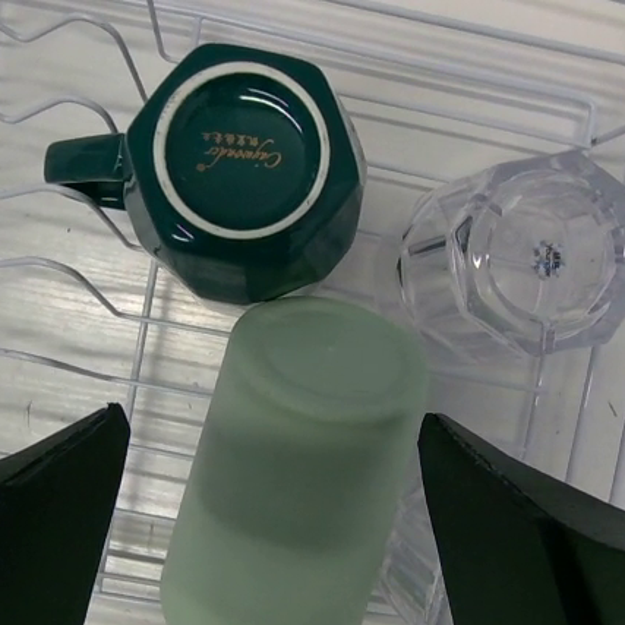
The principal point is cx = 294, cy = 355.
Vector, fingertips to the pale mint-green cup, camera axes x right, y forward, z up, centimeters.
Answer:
(1.2, 0.9, 0.1)
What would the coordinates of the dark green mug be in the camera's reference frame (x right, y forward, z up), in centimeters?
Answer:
(-1.5, 15.0, 4.8)
